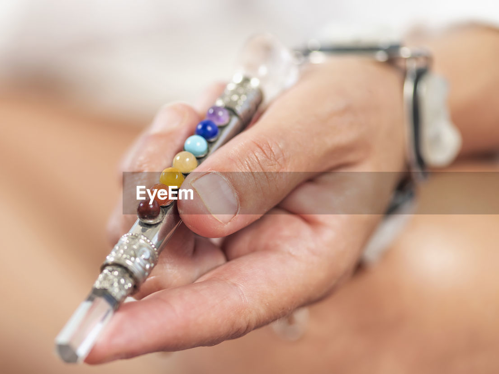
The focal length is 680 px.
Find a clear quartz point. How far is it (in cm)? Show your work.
Pixel: (84, 327)
Edge pixels: (62, 360), (107, 295)
Size in pixels = √((107 − 62)² + (360 − 295)²) = 79 px
Real size ≈ 2.5 cm
Depth = focal length × real size / size in pixels = 680 × 2.5 / 79 = 21.5 cm
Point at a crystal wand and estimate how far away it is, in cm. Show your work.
Pixel: (166, 217)
Edge pixels: (62, 358), (279, 43)
Size in pixels = √((279 − 62)² + (358 − 43)²) = 383 px
Real size ≈ 14.4 cm
Depth = focal length × real size / size in pixels = 680 × 14.4 / 383 = 25.6 cm
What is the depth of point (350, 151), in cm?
31.6
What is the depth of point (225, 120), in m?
0.293
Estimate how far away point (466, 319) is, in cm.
37.0
